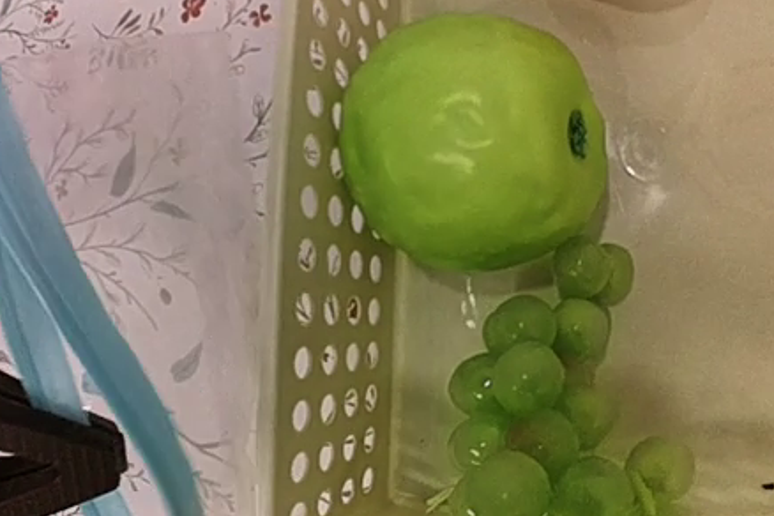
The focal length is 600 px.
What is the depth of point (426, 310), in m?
0.222
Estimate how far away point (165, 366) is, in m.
0.268
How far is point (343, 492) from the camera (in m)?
0.183
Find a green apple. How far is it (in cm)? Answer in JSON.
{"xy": [470, 142], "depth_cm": 14.5}
